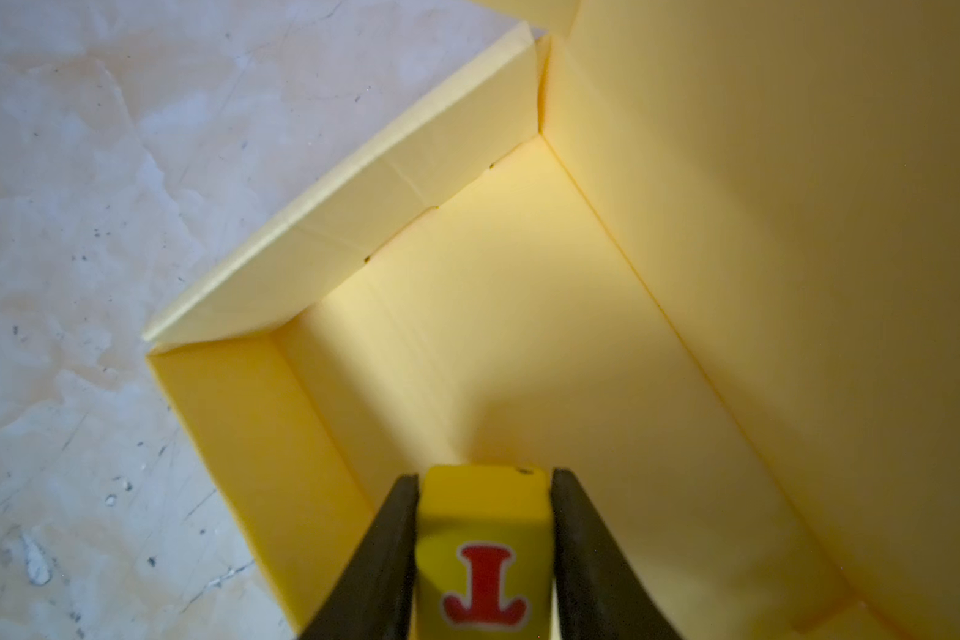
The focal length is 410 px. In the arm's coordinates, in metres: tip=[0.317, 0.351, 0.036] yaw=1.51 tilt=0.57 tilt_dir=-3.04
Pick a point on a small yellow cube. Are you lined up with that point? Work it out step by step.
Small yellow cube: pixel (481, 550)
Spot straight below the gripper: (474, 501)
Offset right in the image ≈ 0.002 m
Offset up in the image ≈ -0.003 m
Image right, in the arm's axes = (cos(yaw), sin(yaw)) = (cos(1.51), sin(1.51)) = (0.061, 0.998)
Image up, in the arm's axes = (-sin(yaw), cos(yaw)) = (-0.998, 0.061)
Move = offset right * image right + offset up * image up = 0.002 * (0.061, 0.998) + (-0.003) * (-0.998, 0.061) = (0.003, 0.002) m
New position = tip + move = (0.317, 0.351) + (0.003, 0.002) = (0.320, 0.353) m
Length of the move = sqrt(0.003^2 + 0.002^2) = 0.004 m
Lined up (within 0.02 m)? 0.004 < 0.02, so yes
